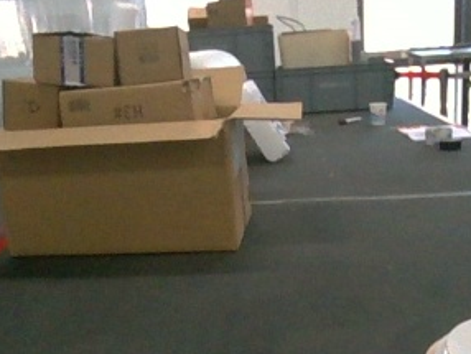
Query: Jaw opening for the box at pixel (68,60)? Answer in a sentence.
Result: Side to side, the width of the box at pixel (68,60) is about 0.1 meters.
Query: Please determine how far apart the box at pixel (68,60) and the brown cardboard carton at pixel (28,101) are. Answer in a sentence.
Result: The real-world distance between the box at pixel (68,60) and the brown cardboard carton at pixel (28,101) is approximately 0.1 meters.
